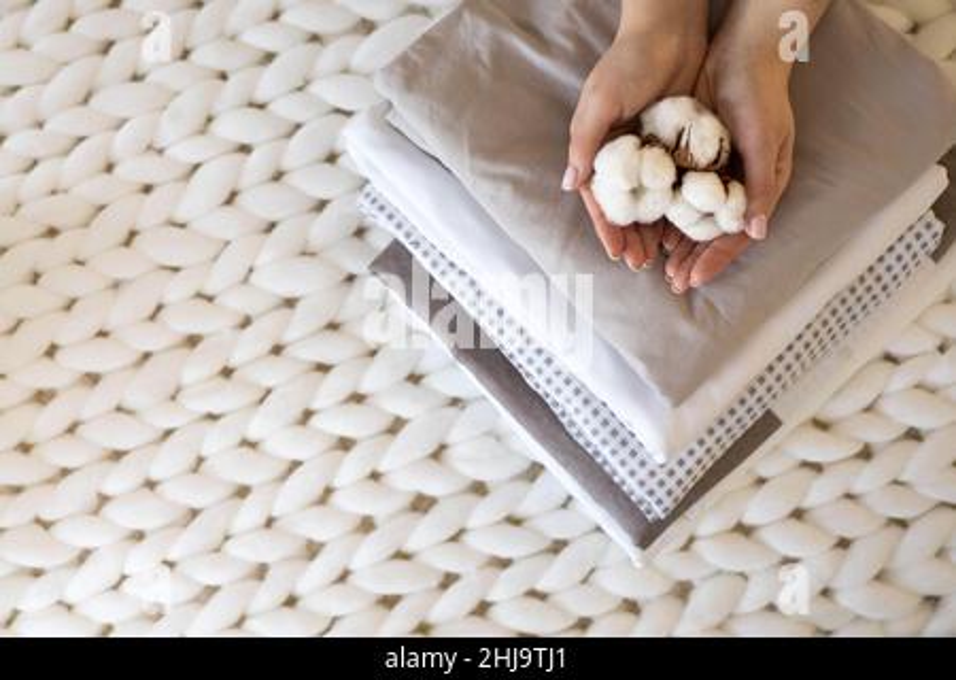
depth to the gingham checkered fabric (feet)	4
